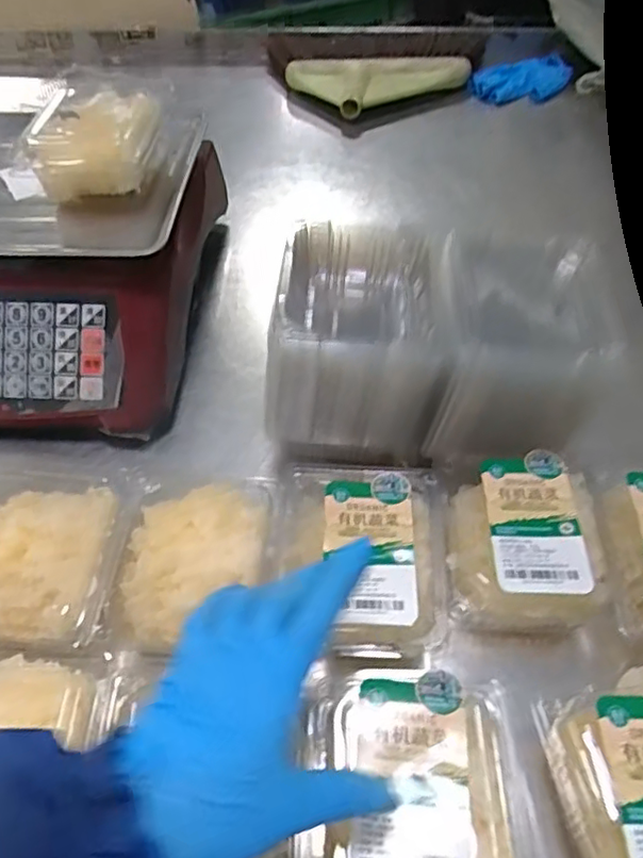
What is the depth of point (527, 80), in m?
0.980
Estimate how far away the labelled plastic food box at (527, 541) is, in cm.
45.2
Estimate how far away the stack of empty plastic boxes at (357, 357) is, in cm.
50.4
